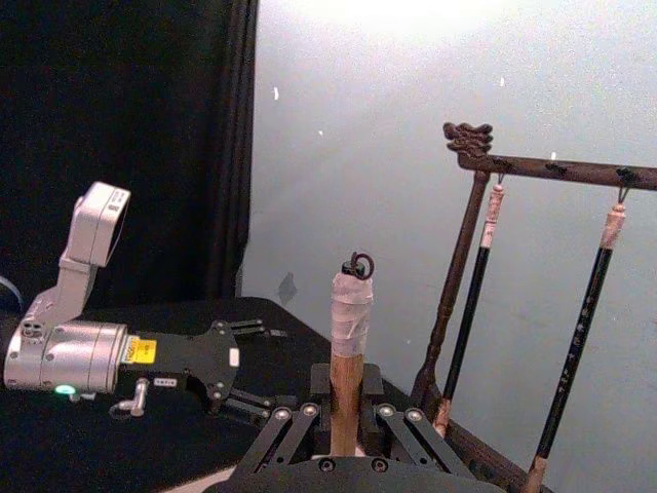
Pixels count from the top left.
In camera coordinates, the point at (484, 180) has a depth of 333 mm.
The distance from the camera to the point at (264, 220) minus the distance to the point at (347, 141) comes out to 225 mm.
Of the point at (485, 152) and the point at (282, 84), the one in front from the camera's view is the point at (485, 152).
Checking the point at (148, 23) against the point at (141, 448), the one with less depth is the point at (141, 448).
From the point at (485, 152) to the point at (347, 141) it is 393 mm.
